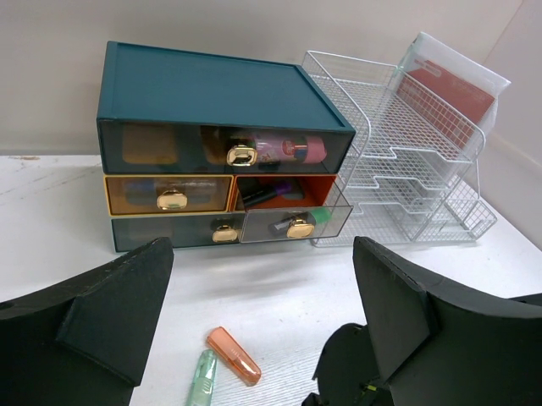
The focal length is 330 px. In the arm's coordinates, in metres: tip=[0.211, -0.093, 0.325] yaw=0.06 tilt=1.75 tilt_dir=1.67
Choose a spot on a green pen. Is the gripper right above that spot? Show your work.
Green pen: pixel (200, 393)
Going straight down, the gripper lands: below the image
Error right in the image: about -0.012 m
Error up in the image: about 0.045 m
Image right, in the arm's axes = (cos(yaw), sin(yaw)) = (cos(0.06), sin(0.06)) = (0.998, 0.060)
Image up, in the arm's axes = (-sin(yaw), cos(yaw)) = (-0.060, 0.998)
Move = error right * image right + error up * image up = -0.012 * (0.998, 0.060) + 0.045 * (-0.060, 0.998) = (-0.015, 0.044) m
Goal = tip + move = (0.211, -0.093) + (-0.015, 0.044) = (0.196, -0.049) m
Distance to move = sqrt((-0.015)^2 + 0.044^2) = 0.046 m
Lined up (within 0.02 m)? 0.046 >= 0.02, so no
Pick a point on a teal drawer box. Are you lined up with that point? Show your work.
Teal drawer box: pixel (179, 112)
Going straight down, the gripper lands: below the image
Error right in the image: about -0.090 m
Error up in the image: about 0.272 m
Image right, in the arm's axes = (cos(yaw), sin(yaw)) = (cos(0.06), sin(0.06)) = (0.998, 0.060)
Image up, in the arm's axes = (-sin(yaw), cos(yaw)) = (-0.060, 0.998)
Move = error right * image right + error up * image up = -0.090 * (0.998, 0.060) + 0.272 * (-0.060, 0.998) = (-0.106, 0.266) m
Goal = tip + move = (0.211, -0.093) + (-0.106, 0.266) = (0.105, 0.173) m
Distance to move = sqrt((-0.106)^2 + 0.266^2) = 0.286 m
Lined up (within 0.02 m)? 0.286 >= 0.02, so no
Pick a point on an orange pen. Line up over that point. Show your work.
Orange pen: pixel (221, 342)
Going straight down, the gripper lands: below the image
Error right in the image: about 0.005 m
Error up in the image: about 0.109 m
Image right, in the arm's axes = (cos(yaw), sin(yaw)) = (cos(0.06), sin(0.06)) = (0.998, 0.060)
Image up, in the arm's axes = (-sin(yaw), cos(yaw)) = (-0.060, 0.998)
Move = error right * image right + error up * image up = 0.005 * (0.998, 0.060) + 0.109 * (-0.060, 0.998) = (-0.002, 0.109) m
Goal = tip + move = (0.211, -0.093) + (-0.002, 0.109) = (0.209, 0.016) m
Distance to move = sqrt((-0.002)^2 + 0.109^2) = 0.109 m
Lined up before moving (within 0.02 m)? 0.109 >= 0.02, so no
